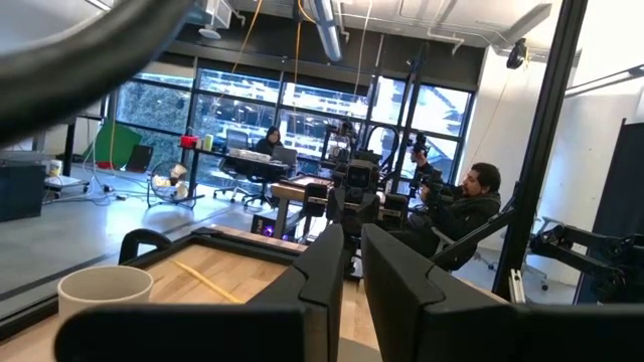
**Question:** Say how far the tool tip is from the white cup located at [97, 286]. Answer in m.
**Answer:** 0.373 metres

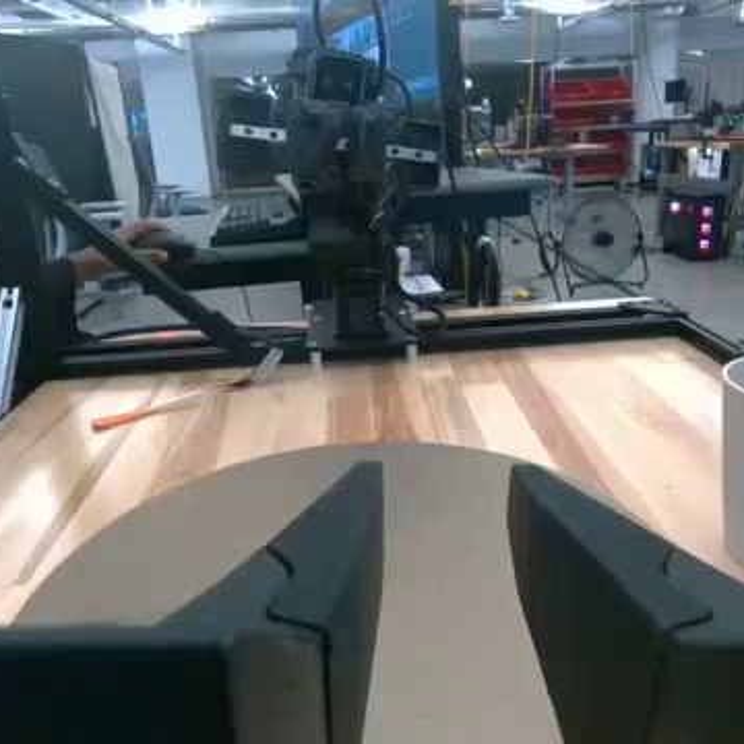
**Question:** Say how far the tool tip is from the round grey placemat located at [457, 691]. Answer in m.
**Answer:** 0.235 metres

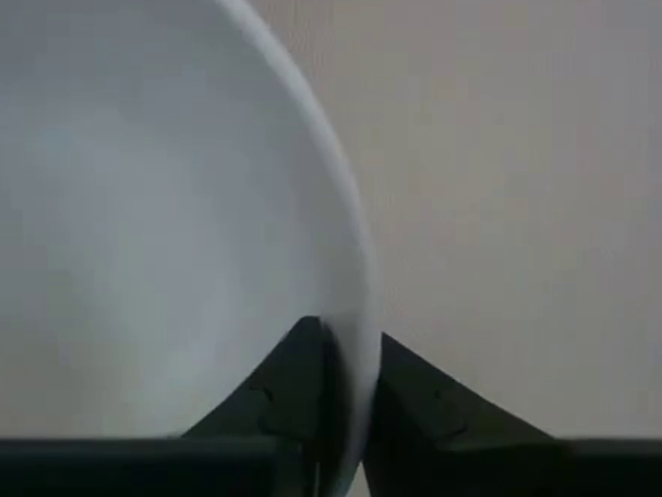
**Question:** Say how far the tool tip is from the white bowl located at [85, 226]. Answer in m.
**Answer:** 0.090 metres

